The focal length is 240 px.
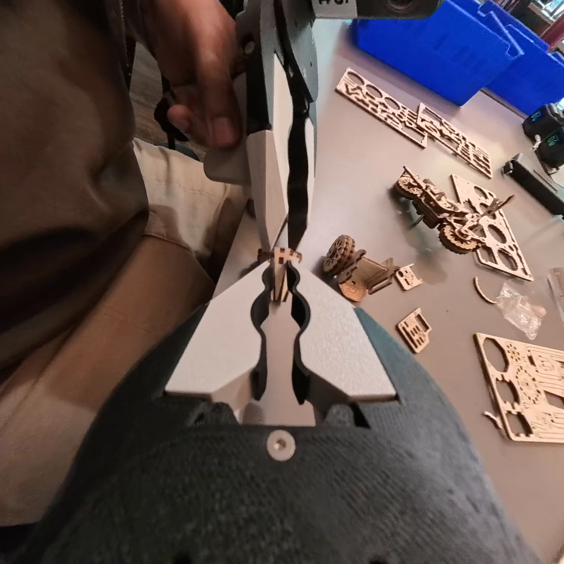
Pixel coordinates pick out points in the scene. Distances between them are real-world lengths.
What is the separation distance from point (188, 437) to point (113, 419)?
0.02m

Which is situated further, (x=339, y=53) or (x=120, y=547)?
(x=339, y=53)

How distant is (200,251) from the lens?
10.70 inches

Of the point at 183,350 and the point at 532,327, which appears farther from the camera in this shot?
the point at 532,327

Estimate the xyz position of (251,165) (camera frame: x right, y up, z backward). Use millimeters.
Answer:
(-17, 64, -131)

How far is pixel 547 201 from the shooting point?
43.7 centimetres

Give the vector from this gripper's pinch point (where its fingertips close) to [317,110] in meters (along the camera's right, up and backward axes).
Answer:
(0.047, 0.211, -0.159)

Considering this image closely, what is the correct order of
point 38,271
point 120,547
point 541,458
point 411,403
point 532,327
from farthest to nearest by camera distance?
point 532,327
point 541,458
point 38,271
point 411,403
point 120,547

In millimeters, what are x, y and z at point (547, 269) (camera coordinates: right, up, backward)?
(388, 18, -346)

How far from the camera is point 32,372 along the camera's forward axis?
0.17 metres

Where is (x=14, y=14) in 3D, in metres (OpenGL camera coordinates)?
(-0.131, 0.131, -0.116)

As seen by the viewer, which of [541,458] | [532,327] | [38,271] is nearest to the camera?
[38,271]

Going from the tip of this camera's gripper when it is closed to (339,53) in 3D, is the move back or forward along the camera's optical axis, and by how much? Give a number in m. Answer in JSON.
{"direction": "forward", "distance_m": 0.260}

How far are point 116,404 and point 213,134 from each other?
0.15m

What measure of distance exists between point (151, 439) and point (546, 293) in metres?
0.47

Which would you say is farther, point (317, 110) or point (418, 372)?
point (317, 110)

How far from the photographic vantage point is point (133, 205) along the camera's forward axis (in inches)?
7.74

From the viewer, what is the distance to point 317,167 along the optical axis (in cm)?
26.5

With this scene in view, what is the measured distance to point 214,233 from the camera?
291mm

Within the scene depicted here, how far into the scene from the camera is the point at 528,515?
17.8 centimetres

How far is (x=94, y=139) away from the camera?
0.15 m

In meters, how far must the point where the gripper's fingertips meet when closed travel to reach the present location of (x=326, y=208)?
0.12

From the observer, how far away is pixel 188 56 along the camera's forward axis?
14.5cm

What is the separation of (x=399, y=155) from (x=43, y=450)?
0.48 m

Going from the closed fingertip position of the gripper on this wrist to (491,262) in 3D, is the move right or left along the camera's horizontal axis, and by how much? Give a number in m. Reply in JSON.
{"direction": "right", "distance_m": 0.267}

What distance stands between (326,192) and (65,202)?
0.21m
